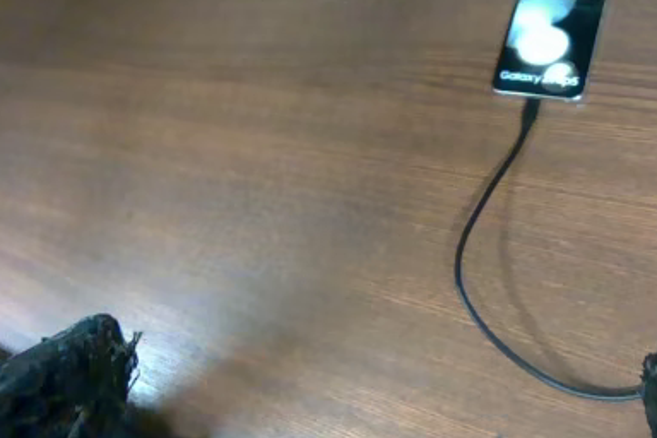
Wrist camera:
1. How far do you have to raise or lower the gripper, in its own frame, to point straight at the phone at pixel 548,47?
Down: 3.9 centimetres.
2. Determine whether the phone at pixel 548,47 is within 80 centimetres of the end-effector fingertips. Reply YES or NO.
YES.
